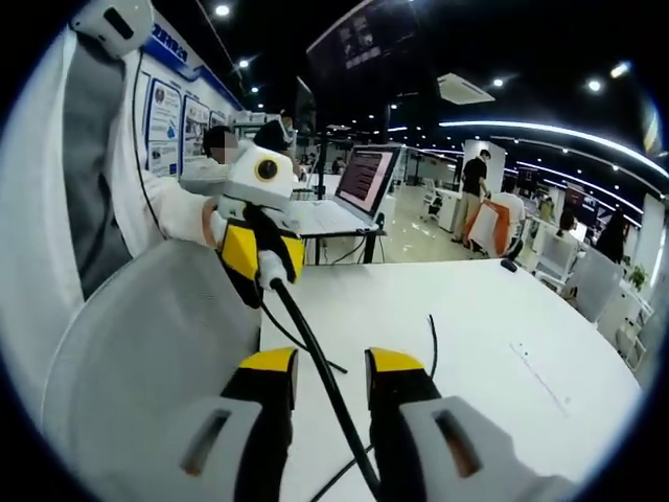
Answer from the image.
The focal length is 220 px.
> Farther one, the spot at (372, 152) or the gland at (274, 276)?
The spot at (372, 152)
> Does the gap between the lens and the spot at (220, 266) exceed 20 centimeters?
Yep
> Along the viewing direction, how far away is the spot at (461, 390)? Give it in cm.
29.4 centimeters
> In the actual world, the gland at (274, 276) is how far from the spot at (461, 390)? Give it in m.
0.388 meters
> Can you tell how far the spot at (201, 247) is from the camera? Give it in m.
0.315 meters
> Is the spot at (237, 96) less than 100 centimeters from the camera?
Nope
